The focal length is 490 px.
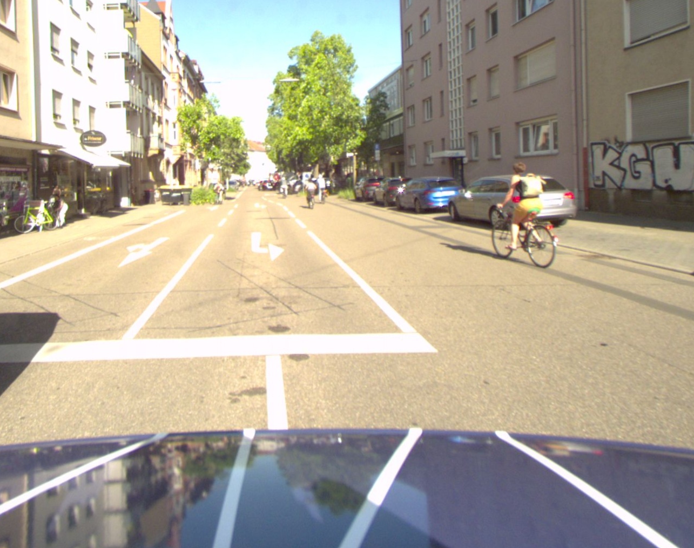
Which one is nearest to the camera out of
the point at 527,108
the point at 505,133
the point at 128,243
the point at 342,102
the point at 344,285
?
the point at 344,285

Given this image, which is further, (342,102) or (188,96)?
(188,96)

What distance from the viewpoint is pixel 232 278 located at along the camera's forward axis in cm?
821

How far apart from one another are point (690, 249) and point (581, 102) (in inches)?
321

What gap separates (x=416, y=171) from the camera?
34.7m

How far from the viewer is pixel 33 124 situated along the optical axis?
1554cm

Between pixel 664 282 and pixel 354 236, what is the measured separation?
7210mm

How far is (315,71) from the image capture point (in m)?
42.9

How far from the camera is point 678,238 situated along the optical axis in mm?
12588

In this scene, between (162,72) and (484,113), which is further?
(162,72)

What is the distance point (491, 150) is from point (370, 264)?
16.7 m

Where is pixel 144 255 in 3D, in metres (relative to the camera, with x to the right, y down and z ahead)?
(-4.77, -0.39, 10.93)

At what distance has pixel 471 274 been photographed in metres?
8.84

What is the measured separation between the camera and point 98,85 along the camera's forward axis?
22526 millimetres

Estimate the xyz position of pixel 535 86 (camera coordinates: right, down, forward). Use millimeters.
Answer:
(7077, -7306, 19818)

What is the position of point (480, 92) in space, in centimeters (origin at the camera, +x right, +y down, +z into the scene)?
(623, -879, 2419)

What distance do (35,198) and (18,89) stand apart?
3.98 metres

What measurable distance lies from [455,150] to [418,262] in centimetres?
1795

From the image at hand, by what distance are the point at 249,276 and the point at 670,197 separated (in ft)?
40.1

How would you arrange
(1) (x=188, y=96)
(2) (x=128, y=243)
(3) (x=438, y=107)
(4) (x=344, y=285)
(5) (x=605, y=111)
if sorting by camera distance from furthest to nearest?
(1) (x=188, y=96)
(3) (x=438, y=107)
(5) (x=605, y=111)
(2) (x=128, y=243)
(4) (x=344, y=285)

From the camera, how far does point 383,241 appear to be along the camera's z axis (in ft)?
42.5

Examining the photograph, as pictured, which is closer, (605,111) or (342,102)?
(605,111)

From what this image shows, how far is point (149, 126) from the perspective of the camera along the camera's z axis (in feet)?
115
